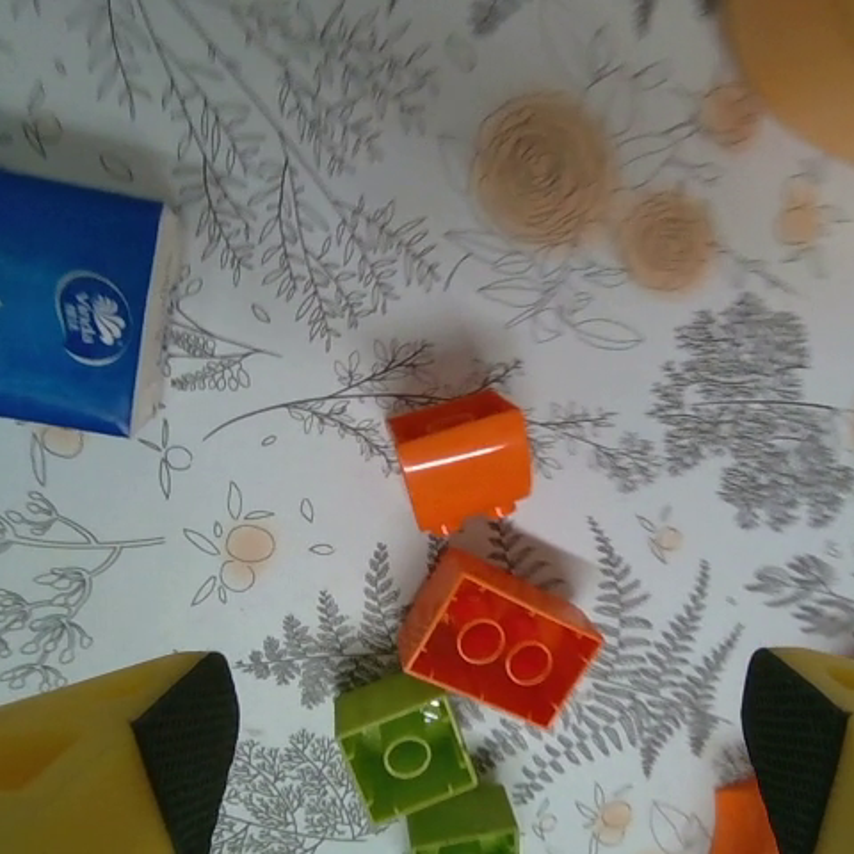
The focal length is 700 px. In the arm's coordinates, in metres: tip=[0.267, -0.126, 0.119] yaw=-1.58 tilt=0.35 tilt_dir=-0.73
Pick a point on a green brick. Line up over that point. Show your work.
Green brick: pixel (406, 755)
Going straight down, the gripper lands at: (406, 506)
Error right in the image ~ -0.001 m
Error up in the image ~ -0.074 m
Image right, in the arm's axes = (cos(yaw), sin(yaw)) = (cos(-1.58), sin(-1.58)) = (-0.009, -1.000)
Image up, in the arm's axes = (-sin(yaw), cos(yaw)) = (1.000, -0.009)
Move = error right * image right + error up * image up = -0.001 * (-0.009, -1.000) + (-0.074) * (1.000, -0.009) = (-0.074, 0.002) m
New position = tip + move = (0.267, -0.126) + (-0.074, 0.002) = (0.193, -0.124) m
Length of the move = sqrt((-0.074)**2 + 0.002**2) = 0.074 m
Lined up already (within 0.02 m)? 0.074 >= 0.02, so no
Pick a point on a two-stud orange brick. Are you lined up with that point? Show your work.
Two-stud orange brick: pixel (499, 636)
Going straight down, the gripper lands at: (406, 506)
Error right in the image ~ 0.024 m
Error up in the image ~ -0.040 m
Image right, in the arm's axes = (cos(yaw), sin(yaw)) = (cos(-1.58), sin(-1.58)) = (-0.009, -1.000)
Image up, in the arm's axes = (-sin(yaw), cos(yaw)) = (1.000, -0.009)
Move = error right * image right + error up * image up = 0.024 * (-0.009, -1.000) + (-0.040) * (1.000, -0.009) = (-0.040, -0.024) m
New position = tip + move = (0.267, -0.126) + (-0.040, -0.024) = (0.227, -0.150) m
Length of the move = sqrt((-0.040)**2 + (-0.024)**2) = 0.047 m
Lined up (within 0.02 m)? 0.047 >= 0.02, so no
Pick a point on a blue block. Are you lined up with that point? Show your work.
Blue block: pixel (29, 317)
Going straight down, the gripper lands at: (406, 506)
Error right in the image ~ -0.077 m
Error up in the image ~ 0.048 m
Image right, in the arm's axes = (cos(yaw), sin(yaw)) = (cos(-1.58), sin(-1.58)) = (-0.009, -1.000)
Image up, in the arm's axes = (-sin(yaw), cos(yaw)) = (1.000, -0.009)
Move = error right * image right + error up * image up = -0.077 * (-0.009, -1.000) + 0.048 * (1.000, -0.009) = (0.049, 0.077) m
New position = tip + move = (0.267, -0.126) + (0.049, 0.077) = (0.316, -0.049) m
Length of the move = sqrt(0.049**2 + 0.077**2) = 0.091 m
Lined up (within 0.02 m)? 0.091 >= 0.02, so no
